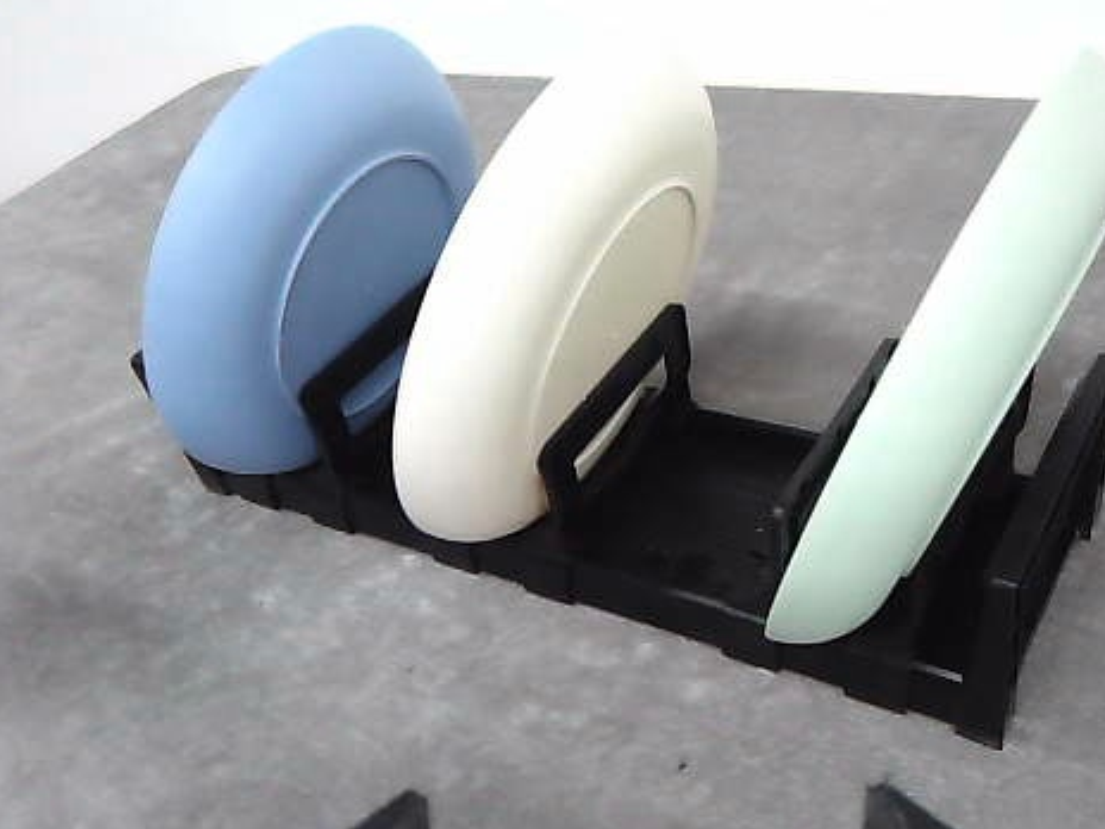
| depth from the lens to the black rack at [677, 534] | 45.2 centimeters |
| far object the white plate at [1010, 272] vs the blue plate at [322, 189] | the blue plate |
